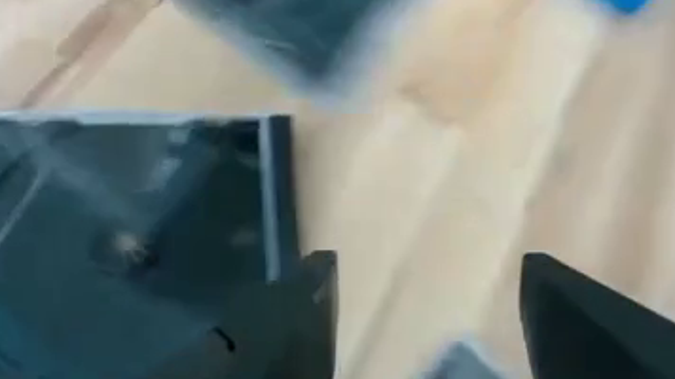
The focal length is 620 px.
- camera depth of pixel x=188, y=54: 0.323 m
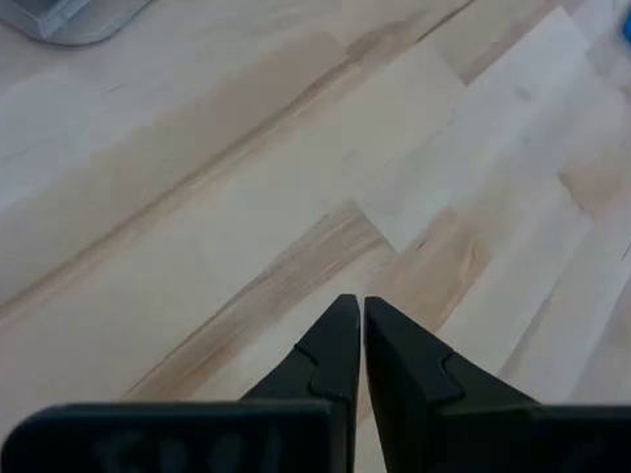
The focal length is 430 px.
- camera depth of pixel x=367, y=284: 0.222 m
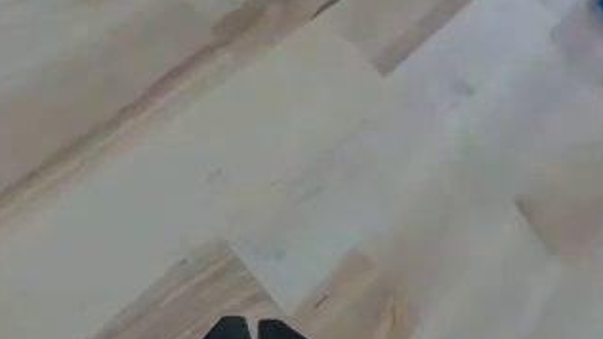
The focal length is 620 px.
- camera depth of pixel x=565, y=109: 0.389 m
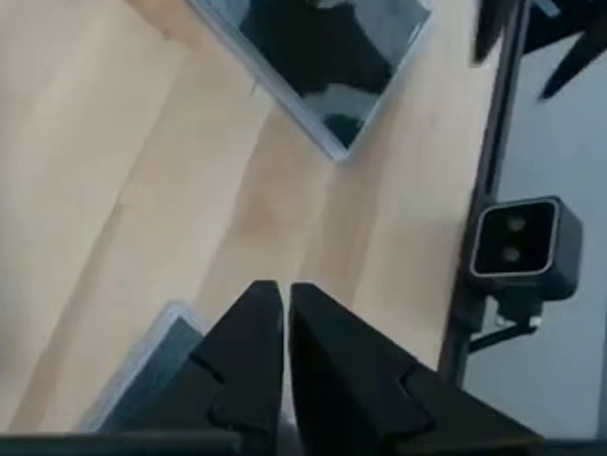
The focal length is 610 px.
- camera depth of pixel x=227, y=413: 0.062 m
